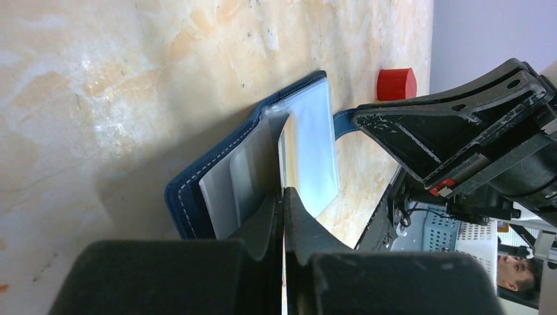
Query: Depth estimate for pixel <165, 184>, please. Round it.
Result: roughly 12 cm
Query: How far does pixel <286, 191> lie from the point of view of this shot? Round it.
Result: roughly 14 cm
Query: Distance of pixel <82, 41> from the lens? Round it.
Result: roughly 9 cm
